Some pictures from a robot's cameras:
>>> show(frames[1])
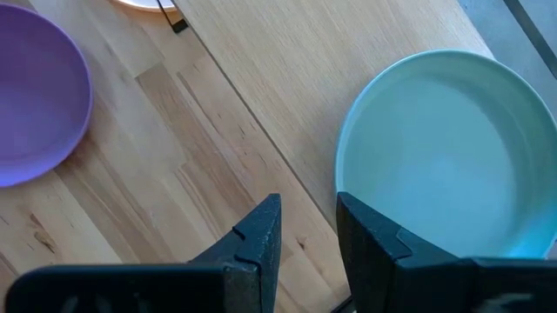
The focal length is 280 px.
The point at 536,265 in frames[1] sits 3.5 centimeters from the camera.
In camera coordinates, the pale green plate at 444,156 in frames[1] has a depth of 22.4 centimeters.
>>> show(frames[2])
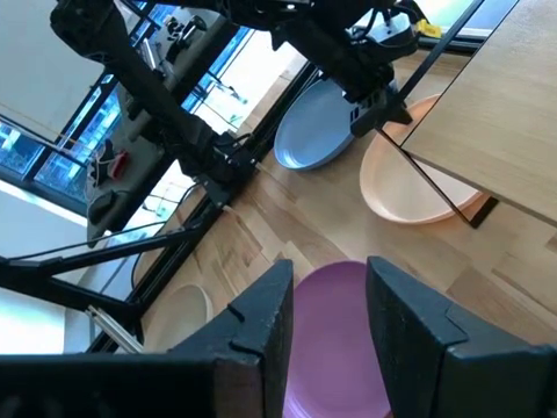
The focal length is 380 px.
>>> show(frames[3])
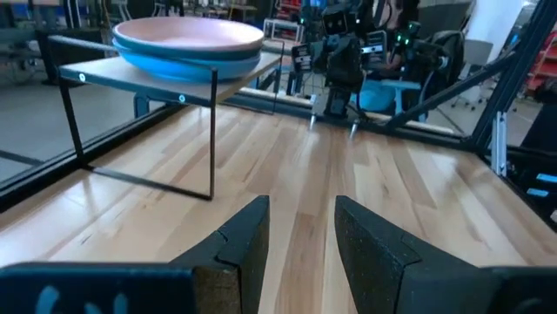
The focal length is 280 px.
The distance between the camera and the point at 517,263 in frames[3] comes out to 36.2 centimeters.
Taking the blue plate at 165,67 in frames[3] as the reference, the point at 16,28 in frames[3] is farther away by 257.1 centimeters.
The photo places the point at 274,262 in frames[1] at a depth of 7.8 centimeters.
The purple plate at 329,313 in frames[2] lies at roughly 46.8 centimeters from the camera.
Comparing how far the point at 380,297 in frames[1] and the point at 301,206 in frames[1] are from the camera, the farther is the point at 301,206 in frames[1].
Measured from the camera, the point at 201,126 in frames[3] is 60.8 centimeters away.
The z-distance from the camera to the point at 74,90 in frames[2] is 295.1 centimeters.
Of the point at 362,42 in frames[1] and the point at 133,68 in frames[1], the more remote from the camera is the point at 133,68 in frames[1].
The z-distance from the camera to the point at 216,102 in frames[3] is 33.0 centimeters.
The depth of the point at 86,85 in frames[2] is 296.1 centimeters.
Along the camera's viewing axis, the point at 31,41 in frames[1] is 31.4 centimeters out.
